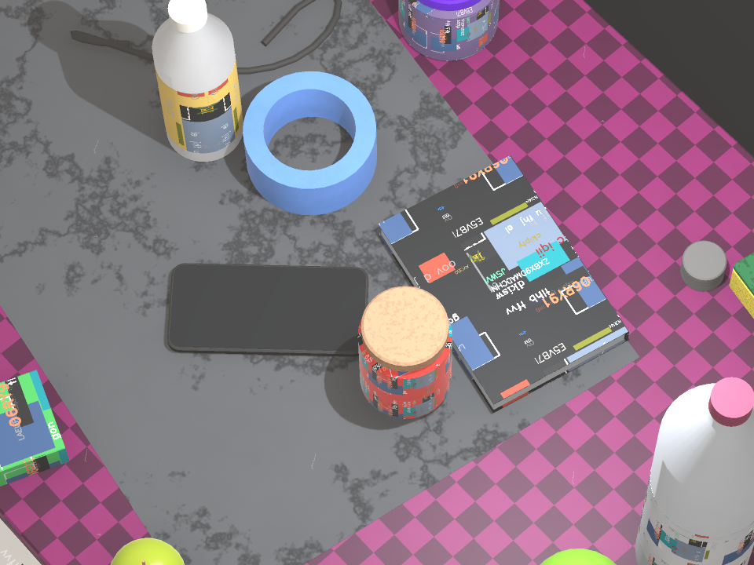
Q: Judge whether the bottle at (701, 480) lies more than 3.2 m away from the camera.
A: No.
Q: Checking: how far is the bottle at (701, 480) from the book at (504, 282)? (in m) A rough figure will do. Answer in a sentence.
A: A straight line from the bottle at (701, 480) to the book at (504, 282) would be 0.4 m long.
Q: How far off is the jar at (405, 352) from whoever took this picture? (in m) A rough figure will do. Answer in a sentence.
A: Seen from the camera, the jar at (405, 352) lies at a depth of 2.1 m.
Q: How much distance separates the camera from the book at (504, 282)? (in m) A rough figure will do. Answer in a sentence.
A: From where the picture was taken, the book at (504, 282) is about 2.2 m away.
